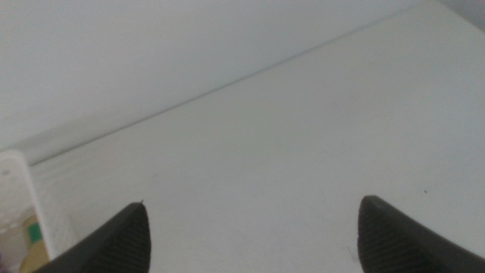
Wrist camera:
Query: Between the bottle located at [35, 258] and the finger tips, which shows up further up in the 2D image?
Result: the finger tips
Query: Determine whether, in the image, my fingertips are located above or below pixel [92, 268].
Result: above
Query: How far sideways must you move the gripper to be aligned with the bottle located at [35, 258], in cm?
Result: 26.3 centimeters to the left
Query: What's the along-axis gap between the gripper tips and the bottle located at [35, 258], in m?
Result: ~0.249 meters
